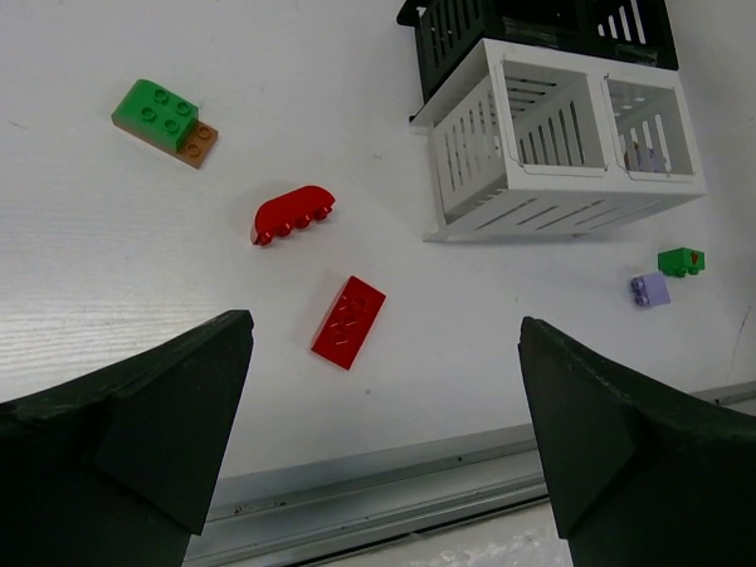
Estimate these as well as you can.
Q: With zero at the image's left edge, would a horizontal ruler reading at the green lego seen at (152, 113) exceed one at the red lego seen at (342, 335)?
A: no
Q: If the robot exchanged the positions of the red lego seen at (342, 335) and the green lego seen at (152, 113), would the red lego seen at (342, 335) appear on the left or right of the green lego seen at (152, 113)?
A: left
